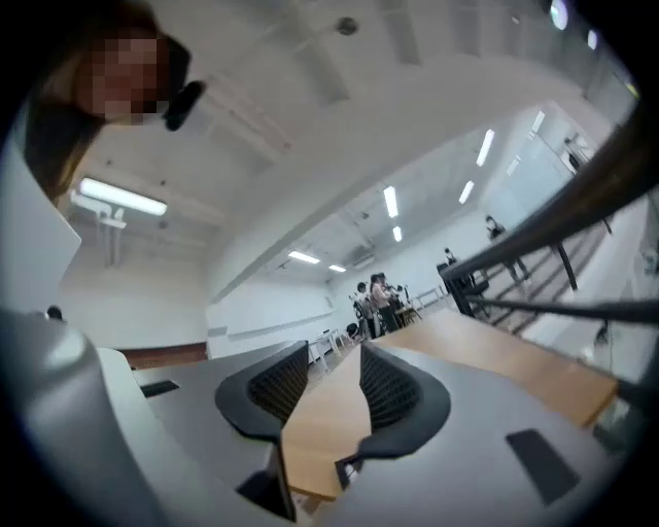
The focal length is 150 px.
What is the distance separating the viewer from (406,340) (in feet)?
2.920

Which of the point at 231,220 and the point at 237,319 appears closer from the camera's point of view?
the point at 231,220

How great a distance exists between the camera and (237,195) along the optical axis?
241.3 centimetres

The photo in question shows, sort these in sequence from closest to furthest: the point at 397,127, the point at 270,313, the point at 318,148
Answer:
the point at 397,127, the point at 318,148, the point at 270,313

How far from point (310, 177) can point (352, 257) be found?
5.545m

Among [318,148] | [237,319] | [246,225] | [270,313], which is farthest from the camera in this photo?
[270,313]

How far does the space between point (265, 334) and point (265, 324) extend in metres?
0.249

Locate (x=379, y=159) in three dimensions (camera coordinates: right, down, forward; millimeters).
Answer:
(506, -1168, 1486)

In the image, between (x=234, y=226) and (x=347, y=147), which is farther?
(x=234, y=226)

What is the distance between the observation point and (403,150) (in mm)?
1382

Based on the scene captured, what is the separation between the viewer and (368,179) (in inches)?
62.52

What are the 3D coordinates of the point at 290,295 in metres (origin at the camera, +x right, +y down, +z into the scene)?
(-1.496, 1.090, 5.313)

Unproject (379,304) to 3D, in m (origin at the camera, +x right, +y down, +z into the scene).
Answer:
(0.868, 0.741, 2.831)

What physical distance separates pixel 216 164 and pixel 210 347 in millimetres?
3272

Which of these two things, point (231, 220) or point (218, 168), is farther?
point (231, 220)

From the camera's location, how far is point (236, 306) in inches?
133.36

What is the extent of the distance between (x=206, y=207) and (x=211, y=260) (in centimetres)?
109.0

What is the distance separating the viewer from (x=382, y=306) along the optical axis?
9.191 ft

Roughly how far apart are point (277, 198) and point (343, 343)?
586.0 centimetres

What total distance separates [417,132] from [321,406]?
2441 mm

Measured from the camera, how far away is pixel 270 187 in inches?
83.98

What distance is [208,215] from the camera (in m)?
2.256

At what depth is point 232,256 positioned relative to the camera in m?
2.386
